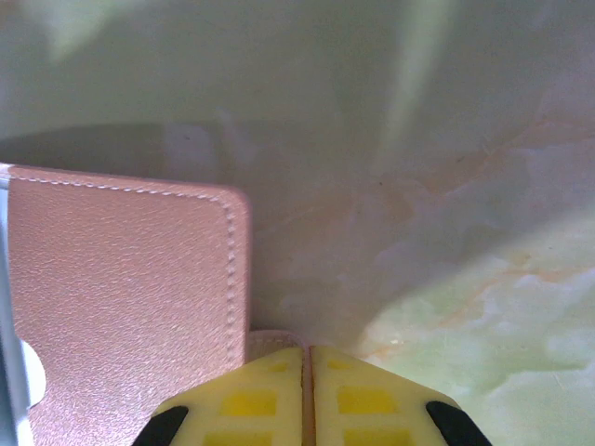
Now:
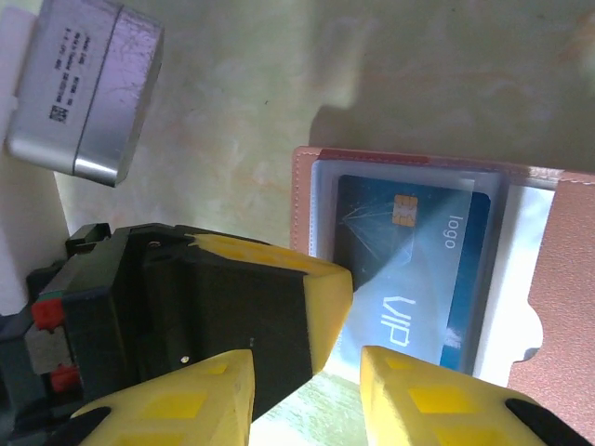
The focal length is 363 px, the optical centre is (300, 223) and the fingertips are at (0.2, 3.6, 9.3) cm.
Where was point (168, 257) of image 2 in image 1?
out of view
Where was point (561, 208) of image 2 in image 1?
[18, 212]
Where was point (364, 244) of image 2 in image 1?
out of view
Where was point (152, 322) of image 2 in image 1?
out of view
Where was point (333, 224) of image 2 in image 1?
out of view
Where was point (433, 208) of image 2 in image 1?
out of view
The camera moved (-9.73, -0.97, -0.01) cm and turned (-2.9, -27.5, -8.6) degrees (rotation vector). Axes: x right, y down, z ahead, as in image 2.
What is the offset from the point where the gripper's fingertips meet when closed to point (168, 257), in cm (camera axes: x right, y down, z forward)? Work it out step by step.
Match in image 1: out of view, so can't triangulate
Depth by eye ≈ 10.6 cm
Right of the camera = (x - centre x) × depth / focal length = (168 - 300) × 10.6 / 363 = -3.9 cm
Down from the camera = (y - centre y) × depth / focal length = (257 - 223) × 10.6 / 363 = 1.0 cm
Offset = (right, down, depth) - fingertips = (-3.9, 1.0, 10.6) - (0.2, 3.6, 9.3) = (-4.1, -2.6, 1.3) cm
Between the fingers? no
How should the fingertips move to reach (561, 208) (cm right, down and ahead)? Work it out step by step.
Match in image 1: (18, 212)
Lens distortion: small
Without the rotation = (18, 212) rotated by (2.9, 27.5, 8.6) degrees = (237, 175)
Disparity in x = 237 - 561 = -324 px
Pixels from centre = 237 - 300 = -63 px
Depth = (focal length × move right - pixels from centre × move ahead) / disparity = (363 × (-9.73) - (-63) × (-0.01)) / (-324) = (-3531.99 - 0.63) / (-324) = -3532.62 / (-324) = 10.9 cm
Right of the camera ≈ 8.0 cm
Down from the camera ≈ -0.5 cm
Offset = (right, down, depth) - fingertips = (8.0, -0.5, 10.9) - (0.2, 3.6, 9.3) = (7.8, -4.1, 1.6) cm
Between the fingers? no
